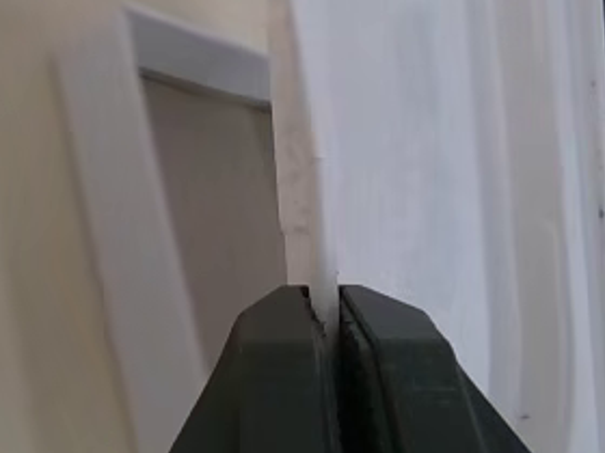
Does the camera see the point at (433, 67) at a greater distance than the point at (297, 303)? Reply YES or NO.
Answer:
YES
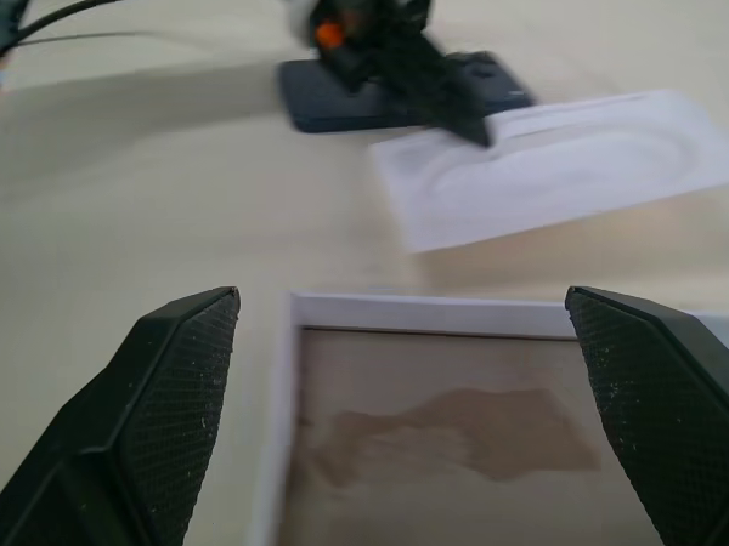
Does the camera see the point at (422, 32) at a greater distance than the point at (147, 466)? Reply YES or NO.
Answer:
YES
